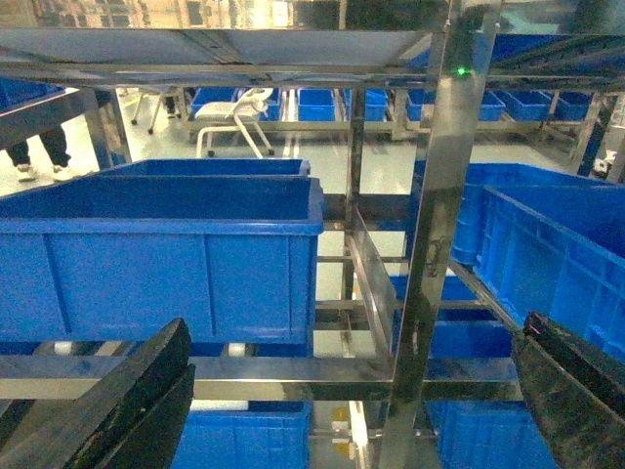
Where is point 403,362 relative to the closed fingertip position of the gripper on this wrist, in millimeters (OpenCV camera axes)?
(86, 114, 351)

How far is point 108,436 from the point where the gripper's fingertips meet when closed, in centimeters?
5.7

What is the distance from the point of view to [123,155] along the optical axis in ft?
3.50

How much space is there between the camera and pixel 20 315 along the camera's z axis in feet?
1.64

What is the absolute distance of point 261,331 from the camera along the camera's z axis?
50.8 cm

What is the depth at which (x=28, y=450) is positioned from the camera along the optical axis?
0.07m

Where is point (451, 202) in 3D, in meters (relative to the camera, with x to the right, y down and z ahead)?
(0.118, -0.037, 0.354)

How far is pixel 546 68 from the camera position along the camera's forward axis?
54.8 cm

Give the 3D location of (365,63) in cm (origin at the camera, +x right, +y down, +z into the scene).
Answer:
(5.5, -22.4, 48.7)

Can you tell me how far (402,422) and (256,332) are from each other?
22.3 cm

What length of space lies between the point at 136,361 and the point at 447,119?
299 millimetres

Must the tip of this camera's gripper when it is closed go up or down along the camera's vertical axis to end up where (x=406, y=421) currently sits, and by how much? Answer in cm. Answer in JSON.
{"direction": "down", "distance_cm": 20.8}

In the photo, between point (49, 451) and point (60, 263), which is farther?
point (60, 263)

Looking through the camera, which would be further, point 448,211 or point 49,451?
point 448,211

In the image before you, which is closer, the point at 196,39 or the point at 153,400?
the point at 153,400

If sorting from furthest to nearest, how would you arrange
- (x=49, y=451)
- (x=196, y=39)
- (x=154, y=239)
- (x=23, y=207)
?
1. (x=23, y=207)
2. (x=154, y=239)
3. (x=196, y=39)
4. (x=49, y=451)

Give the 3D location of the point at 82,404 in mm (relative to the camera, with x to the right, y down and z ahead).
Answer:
(-44, 30, 72)

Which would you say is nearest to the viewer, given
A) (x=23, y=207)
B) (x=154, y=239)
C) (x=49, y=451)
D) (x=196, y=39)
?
(x=49, y=451)

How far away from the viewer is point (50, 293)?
1.589ft

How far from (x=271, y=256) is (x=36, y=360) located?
32.8 centimetres

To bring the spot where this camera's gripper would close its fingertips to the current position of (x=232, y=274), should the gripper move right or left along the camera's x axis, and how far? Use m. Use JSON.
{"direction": "left", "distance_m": 0.115}

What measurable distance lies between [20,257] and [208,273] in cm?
22.4

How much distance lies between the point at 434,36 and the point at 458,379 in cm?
38.0

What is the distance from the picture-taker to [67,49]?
42.5 centimetres

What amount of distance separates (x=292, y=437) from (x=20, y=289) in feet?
1.65

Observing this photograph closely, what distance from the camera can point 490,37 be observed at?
0.941 feet

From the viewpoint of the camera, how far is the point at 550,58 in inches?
18.40
